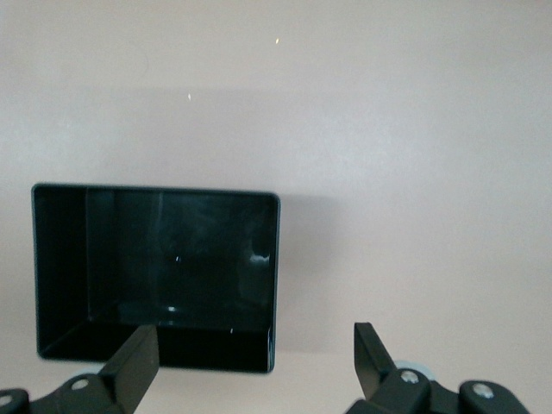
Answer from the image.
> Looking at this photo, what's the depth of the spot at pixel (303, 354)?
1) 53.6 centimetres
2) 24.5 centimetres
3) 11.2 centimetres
1) 53.6 centimetres
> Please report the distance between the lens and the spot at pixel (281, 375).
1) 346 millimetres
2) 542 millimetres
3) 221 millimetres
2) 542 millimetres
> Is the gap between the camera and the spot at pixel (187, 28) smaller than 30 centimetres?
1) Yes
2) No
2) No
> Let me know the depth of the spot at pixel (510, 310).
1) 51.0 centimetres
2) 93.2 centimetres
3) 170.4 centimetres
1) 51.0 centimetres
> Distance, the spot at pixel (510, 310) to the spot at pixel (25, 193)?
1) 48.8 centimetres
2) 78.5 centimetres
2) 78.5 centimetres
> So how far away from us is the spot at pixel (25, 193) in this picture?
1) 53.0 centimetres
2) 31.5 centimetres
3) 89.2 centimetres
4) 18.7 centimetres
1) 53.0 centimetres
